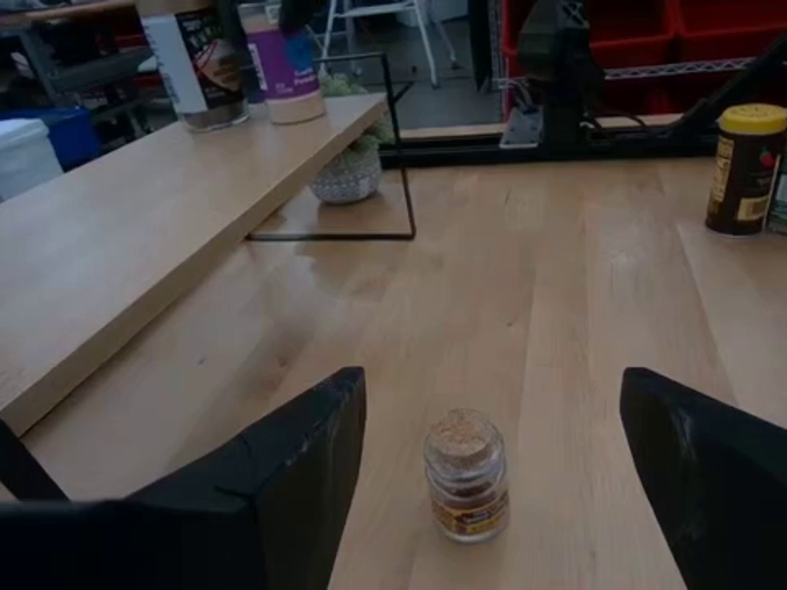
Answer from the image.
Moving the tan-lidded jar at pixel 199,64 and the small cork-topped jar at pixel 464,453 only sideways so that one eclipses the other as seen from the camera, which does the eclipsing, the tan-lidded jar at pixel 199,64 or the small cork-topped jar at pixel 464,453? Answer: the small cork-topped jar
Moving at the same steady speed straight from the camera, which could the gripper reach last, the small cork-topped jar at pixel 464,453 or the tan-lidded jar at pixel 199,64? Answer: the tan-lidded jar
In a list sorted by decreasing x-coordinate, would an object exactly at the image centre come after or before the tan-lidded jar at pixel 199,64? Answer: before
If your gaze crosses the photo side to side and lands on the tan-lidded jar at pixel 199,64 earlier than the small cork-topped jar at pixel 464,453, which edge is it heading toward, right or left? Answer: right
